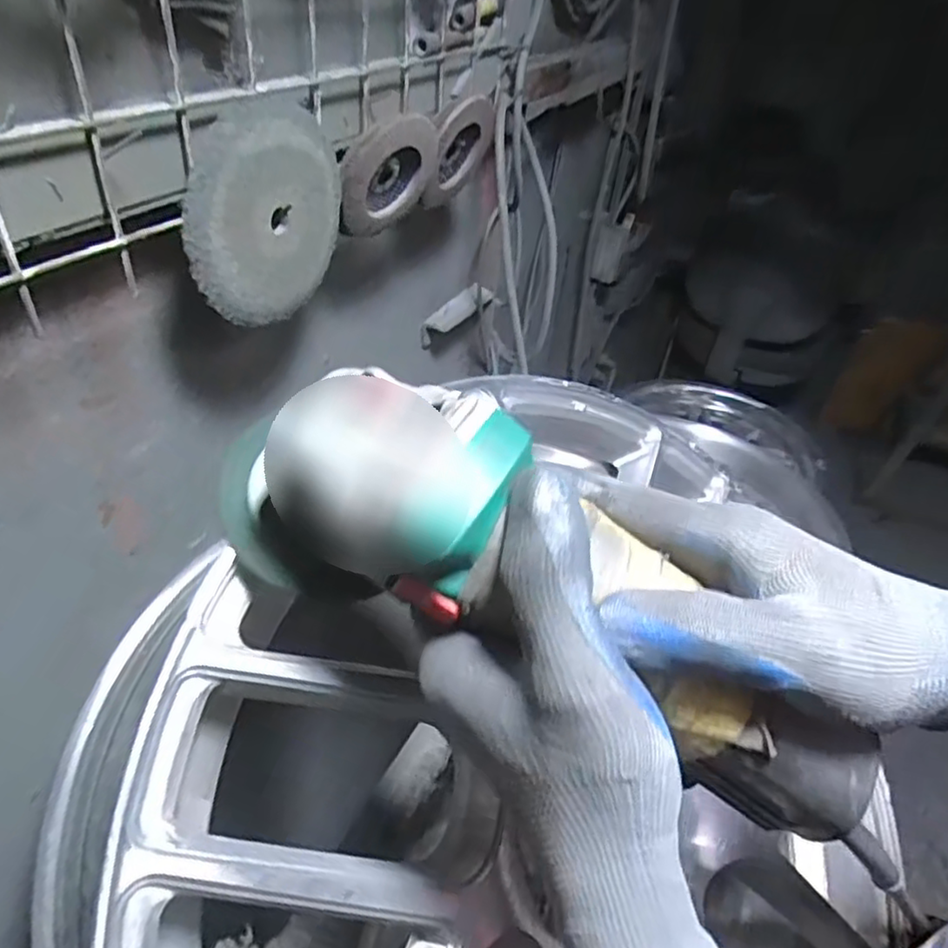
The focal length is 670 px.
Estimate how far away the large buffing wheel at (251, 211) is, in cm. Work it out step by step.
Endpoints: (259, 99), (259, 327)
Actual size ~ 13.9 cm
Size in the image = 327 - 99 = 228 px
Depth = focal length * actual size / size in the image = 670 * 13.9 / 228 = 40.8 cm
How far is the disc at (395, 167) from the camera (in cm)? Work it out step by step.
Endpoints: (389, 118), (389, 226)
Actual size ~ 7.9 cm
Size in the image = 226 - 118 = 108 px
Depth = focal length * actual size / size in the image = 670 * 7.9 / 108 = 49.0 cm
